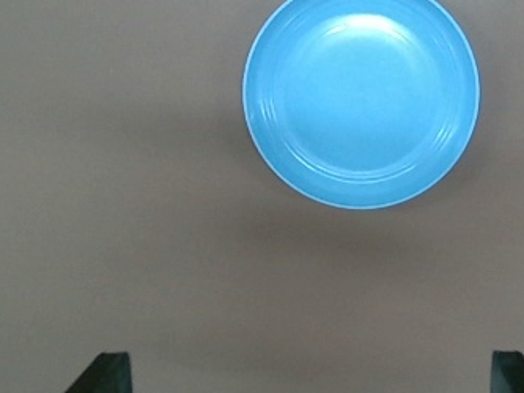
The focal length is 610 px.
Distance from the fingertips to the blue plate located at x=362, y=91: 14.8 in.
